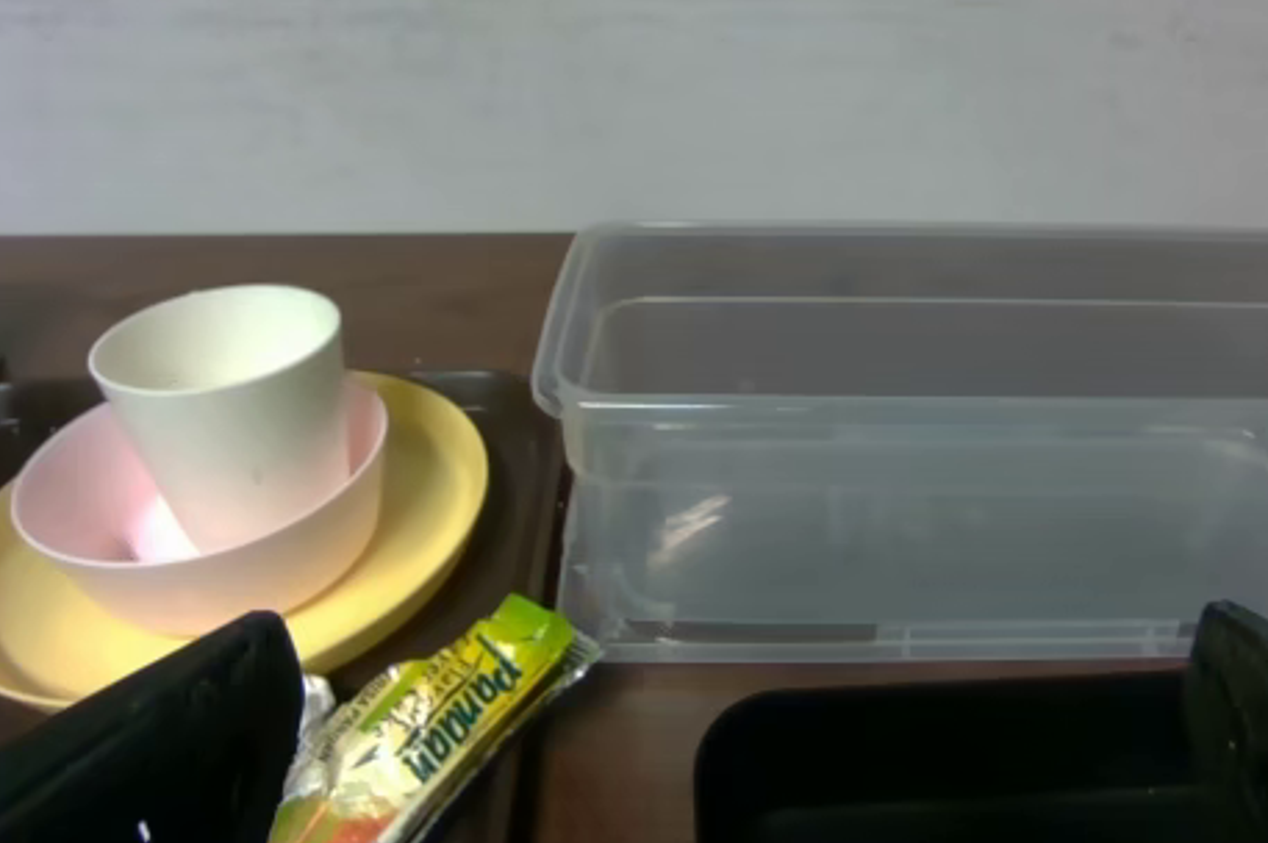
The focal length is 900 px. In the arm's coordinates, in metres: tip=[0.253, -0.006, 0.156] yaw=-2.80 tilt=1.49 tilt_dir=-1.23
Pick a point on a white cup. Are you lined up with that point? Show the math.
White cup: at (237, 428)
Where the gripper would land if it went straight down: below the image
Offset right in the image ≈ -0.160 m
Offset up in the image ≈ 0.175 m
Image right, in the arm's axes = (cos(yaw), sin(yaw)) = (cos(-2.80), sin(-2.80)) = (-0.942, -0.335)
Image up, in the arm's axes = (-sin(yaw), cos(yaw)) = (0.335, -0.942)
Move = offset right · image right + offset up · image up = -0.160 · (-0.942, -0.335) + 0.175 · (0.335, -0.942) = (0.209, -0.111) m
New position = tip + move = (0.253, -0.006) + (0.209, -0.111) = (0.462, -0.117) m
Length of the move = √(0.209² + (-0.111)²) = 0.237 m
Lined up (within 0.02 m)? 0.237 ≥ 0.02, so no
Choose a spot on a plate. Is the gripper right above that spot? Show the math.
Plate: at (26, 636)
Where the gripper would land if it went straight down: below the image
Offset right in the image ≈ -0.235 m
Offset up in the image ≈ 0.145 m
Image right, in the arm's axes = (cos(yaw), sin(yaw)) = (cos(-2.80), sin(-2.80)) = (-0.942, -0.335)
Image up, in the arm's axes = (-sin(yaw), cos(yaw)) = (0.335, -0.942)
Move = offset right · image right + offset up · image up = -0.235 · (-0.942, -0.335) + 0.145 · (0.335, -0.942) = (0.270, -0.058) m
New position = tip + move = (0.253, -0.006) + (0.270, -0.058) = (0.523, -0.064) m
Length of the move = √(0.270² + (-0.058)²) = 0.276 m
Lined up (within 0.02 m)? 0.276 ≥ 0.02, so no
